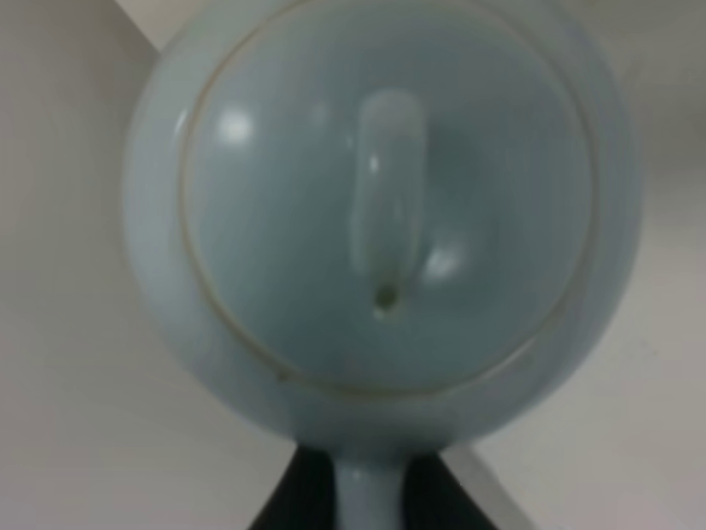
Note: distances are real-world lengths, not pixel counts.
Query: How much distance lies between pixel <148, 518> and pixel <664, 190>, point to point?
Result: 24.4cm
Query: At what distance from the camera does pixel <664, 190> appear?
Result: 18.8cm
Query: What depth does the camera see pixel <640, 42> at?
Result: 16.6cm
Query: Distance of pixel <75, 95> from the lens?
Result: 30.3cm
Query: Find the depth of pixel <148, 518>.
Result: 31.3cm
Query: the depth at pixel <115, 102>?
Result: 30.3cm
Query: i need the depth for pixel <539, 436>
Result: 29.5cm
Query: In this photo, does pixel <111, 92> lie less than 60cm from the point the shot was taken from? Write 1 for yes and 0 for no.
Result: 1
